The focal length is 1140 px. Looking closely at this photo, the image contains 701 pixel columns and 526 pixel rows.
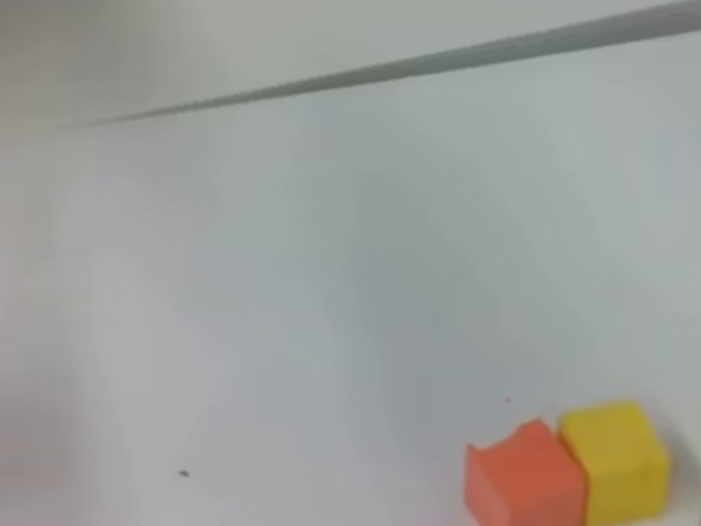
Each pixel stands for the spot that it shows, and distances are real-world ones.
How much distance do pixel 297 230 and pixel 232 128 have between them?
117mm

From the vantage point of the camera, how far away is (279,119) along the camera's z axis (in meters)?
0.746

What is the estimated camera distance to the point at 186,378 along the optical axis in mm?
572

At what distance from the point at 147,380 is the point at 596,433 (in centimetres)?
22.5

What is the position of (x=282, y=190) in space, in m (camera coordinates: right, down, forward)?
(-0.041, -0.043, 0.686)

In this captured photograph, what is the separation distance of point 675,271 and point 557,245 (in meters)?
0.066

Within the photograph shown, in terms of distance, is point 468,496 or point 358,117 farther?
point 358,117

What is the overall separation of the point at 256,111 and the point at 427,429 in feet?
0.969

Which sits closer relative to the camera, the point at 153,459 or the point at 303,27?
the point at 153,459

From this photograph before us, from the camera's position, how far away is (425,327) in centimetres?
59.1

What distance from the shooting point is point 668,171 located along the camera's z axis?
0.683 m

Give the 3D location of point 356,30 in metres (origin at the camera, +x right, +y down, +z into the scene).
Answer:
(0.004, -0.175, 0.861)

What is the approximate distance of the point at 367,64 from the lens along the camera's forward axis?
2.705 feet

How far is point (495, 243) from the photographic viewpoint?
0.639 meters

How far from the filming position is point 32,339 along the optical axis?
23.60 inches

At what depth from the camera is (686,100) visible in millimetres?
740

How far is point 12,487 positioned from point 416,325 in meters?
0.209

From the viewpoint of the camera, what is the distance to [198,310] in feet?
2.001

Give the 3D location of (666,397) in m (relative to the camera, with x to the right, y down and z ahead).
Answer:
(0.152, 0.065, 0.546)

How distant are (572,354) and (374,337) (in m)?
0.101
